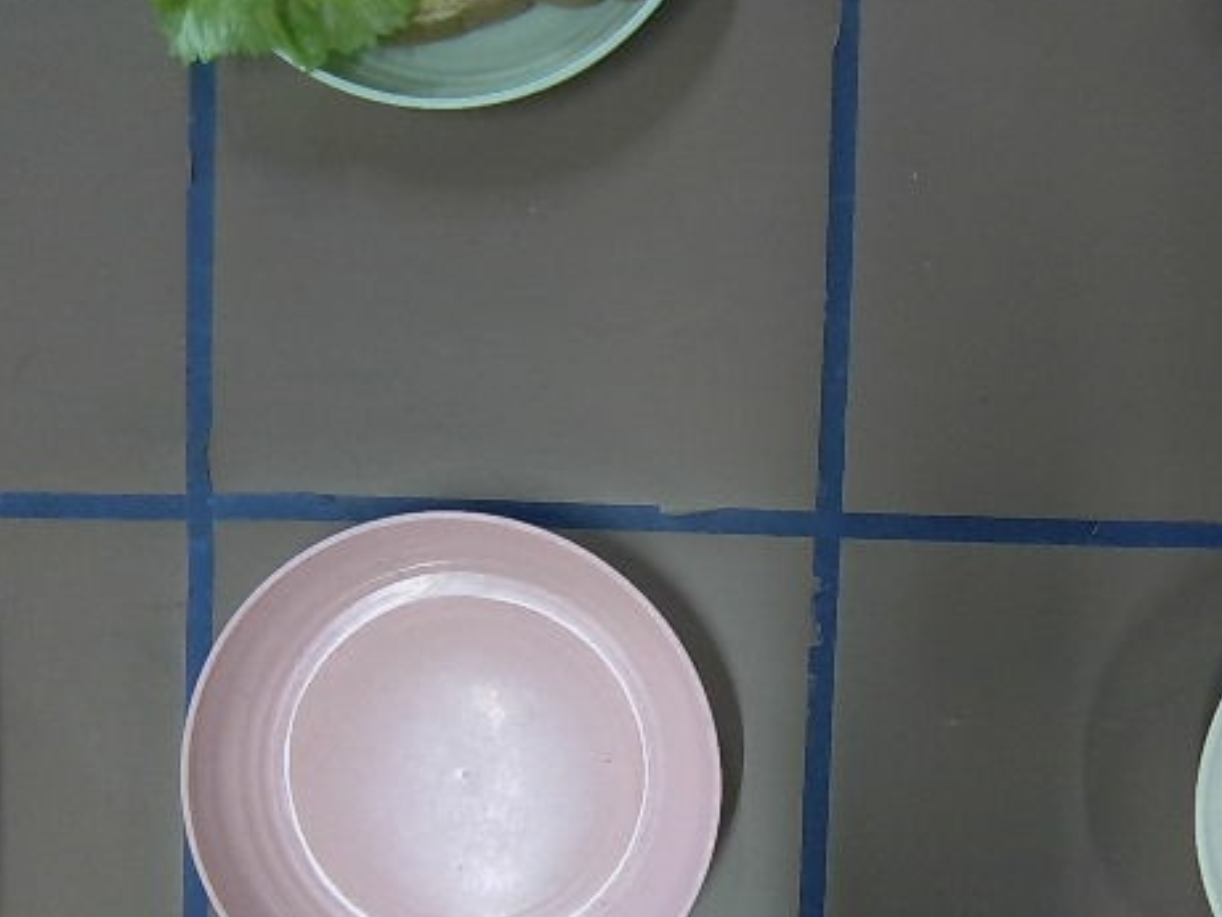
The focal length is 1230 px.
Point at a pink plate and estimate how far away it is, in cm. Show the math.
Pixel: (452, 758)
Endpoints: (184, 780), (718, 780)
Size in pixels = 718 - 184 = 534 px
Physical size ≈ 20.1 cm
Depth = focal length * physical size / size in pixels = 1230 * 20.1 / 534 = 46.3 cm
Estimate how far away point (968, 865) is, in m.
0.482
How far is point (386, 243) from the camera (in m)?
0.473
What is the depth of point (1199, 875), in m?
0.480
